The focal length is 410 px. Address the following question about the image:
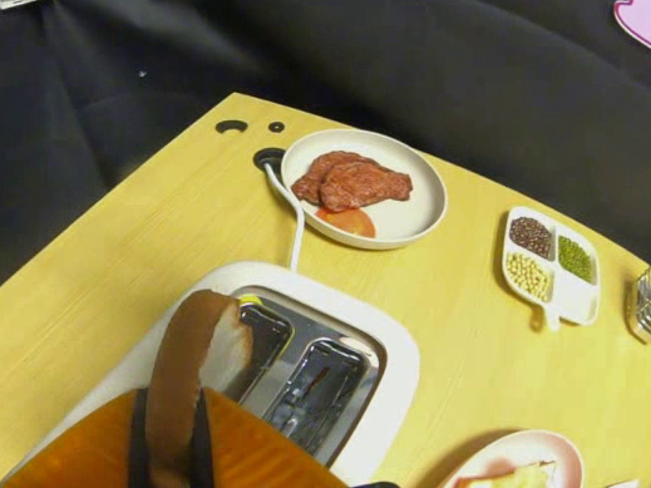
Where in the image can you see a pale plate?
(560, 458)

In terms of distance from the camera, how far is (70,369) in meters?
0.29

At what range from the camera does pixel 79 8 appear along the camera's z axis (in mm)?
536

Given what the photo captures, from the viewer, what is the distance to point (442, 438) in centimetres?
32.8

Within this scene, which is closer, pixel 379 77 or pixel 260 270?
pixel 260 270

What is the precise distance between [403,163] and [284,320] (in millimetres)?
438

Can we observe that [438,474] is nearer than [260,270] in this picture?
No

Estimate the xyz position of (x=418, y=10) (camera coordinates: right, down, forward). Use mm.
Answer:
(168, -365, 493)

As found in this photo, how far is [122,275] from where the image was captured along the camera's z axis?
0.38m

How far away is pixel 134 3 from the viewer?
1.837 ft

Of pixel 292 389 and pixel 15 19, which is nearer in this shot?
pixel 292 389

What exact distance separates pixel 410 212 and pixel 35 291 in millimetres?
448

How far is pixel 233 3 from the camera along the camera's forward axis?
22.03 inches

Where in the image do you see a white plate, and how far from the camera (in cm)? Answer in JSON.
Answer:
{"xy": [422, 217], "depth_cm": 51.0}

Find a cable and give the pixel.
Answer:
(300, 223)

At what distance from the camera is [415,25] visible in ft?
1.68

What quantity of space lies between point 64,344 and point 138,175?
287mm

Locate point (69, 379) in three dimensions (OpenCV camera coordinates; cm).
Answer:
(-21.0, 14.1, 28.7)

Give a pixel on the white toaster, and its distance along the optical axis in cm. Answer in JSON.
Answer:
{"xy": [384, 393], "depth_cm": 17.6}

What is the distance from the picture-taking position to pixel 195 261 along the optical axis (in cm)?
41.2

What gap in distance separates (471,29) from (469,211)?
0.29 meters
